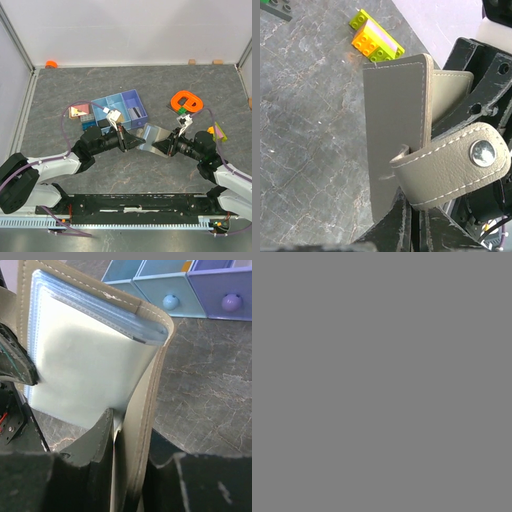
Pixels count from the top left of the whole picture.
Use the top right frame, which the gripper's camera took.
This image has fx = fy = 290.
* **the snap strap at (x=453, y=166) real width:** 22 mm.
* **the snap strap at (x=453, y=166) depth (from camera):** 102 mm.
